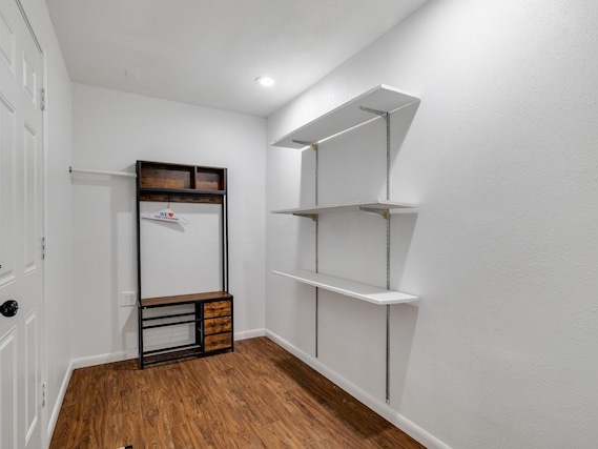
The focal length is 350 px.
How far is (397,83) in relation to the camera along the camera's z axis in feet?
7.23

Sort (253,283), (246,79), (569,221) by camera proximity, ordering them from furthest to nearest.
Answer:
(253,283)
(246,79)
(569,221)

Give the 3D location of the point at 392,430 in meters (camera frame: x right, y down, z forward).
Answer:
(0.58, 1.27, 2.14)

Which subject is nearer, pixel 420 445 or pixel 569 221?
pixel 569 221

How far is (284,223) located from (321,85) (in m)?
1.38

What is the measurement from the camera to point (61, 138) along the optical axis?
2.59 meters

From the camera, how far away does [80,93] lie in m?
3.20

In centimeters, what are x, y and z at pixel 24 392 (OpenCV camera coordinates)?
(-121, 75, 159)

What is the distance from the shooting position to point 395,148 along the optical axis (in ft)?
7.26

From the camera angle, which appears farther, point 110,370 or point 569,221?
point 110,370

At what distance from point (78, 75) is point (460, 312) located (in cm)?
345

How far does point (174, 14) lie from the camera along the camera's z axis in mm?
2170

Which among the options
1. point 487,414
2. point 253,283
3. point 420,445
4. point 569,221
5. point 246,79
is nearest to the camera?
point 569,221

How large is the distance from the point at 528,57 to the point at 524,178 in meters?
0.53

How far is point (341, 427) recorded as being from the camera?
2.19m

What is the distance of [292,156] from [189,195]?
1131 millimetres

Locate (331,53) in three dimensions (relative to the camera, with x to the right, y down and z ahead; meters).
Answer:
(0.24, -1.27, 2.58)

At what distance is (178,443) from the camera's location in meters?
2.08

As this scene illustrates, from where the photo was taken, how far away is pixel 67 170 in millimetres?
2894

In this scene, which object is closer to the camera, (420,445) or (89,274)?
(420,445)

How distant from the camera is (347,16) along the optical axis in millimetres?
2140

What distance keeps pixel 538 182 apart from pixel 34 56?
2487 mm

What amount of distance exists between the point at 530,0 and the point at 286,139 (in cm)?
181
